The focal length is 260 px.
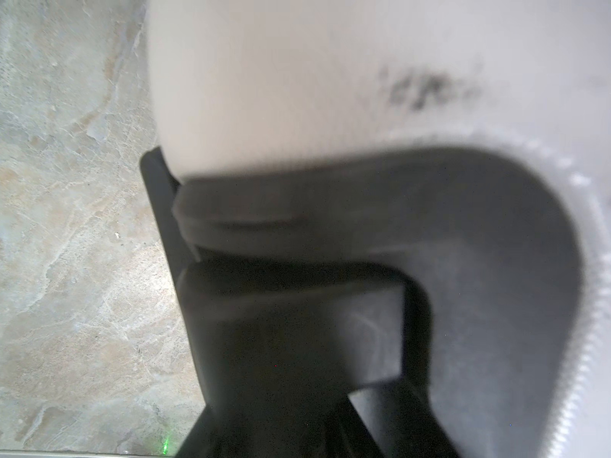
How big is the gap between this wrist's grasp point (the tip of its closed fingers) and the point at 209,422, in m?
0.03

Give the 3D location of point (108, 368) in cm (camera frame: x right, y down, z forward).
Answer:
(-19.7, 13.1, 23.5)

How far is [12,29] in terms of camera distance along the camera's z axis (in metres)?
0.15

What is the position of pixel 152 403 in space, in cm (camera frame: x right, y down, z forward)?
(-16.6, 17.8, 25.9)

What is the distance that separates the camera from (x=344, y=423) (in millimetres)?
67

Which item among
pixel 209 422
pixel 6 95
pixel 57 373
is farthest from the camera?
pixel 57 373

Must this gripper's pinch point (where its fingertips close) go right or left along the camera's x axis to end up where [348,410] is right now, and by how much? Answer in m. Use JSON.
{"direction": "right", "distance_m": 0.020}

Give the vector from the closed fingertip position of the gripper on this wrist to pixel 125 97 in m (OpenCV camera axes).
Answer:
(-0.125, -0.144, 0.088)

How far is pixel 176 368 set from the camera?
25.5 centimetres

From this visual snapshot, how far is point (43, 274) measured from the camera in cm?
19.7

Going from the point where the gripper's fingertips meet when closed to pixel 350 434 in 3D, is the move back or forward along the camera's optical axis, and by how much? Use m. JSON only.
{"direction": "back", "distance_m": 0.029}

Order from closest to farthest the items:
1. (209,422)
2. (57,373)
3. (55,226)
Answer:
(209,422)
(55,226)
(57,373)

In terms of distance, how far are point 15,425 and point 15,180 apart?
23.7 centimetres

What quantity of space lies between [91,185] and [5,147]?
5.7cm

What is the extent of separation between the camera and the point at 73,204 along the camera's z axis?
189mm

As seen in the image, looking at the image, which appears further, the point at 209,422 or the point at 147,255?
the point at 147,255

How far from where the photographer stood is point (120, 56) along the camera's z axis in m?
0.17

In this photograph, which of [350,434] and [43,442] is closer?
[350,434]

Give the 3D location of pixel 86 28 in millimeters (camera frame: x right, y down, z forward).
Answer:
(-150, -128, 165)

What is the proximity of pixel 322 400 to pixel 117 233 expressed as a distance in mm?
221

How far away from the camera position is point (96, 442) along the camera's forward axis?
254 mm

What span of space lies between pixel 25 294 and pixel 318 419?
0.28 meters

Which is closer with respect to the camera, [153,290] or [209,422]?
[209,422]

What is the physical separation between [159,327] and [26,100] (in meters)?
0.20

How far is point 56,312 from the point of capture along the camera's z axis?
0.21 m

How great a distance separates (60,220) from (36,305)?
8.0cm

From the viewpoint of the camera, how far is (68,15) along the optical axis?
0.16m
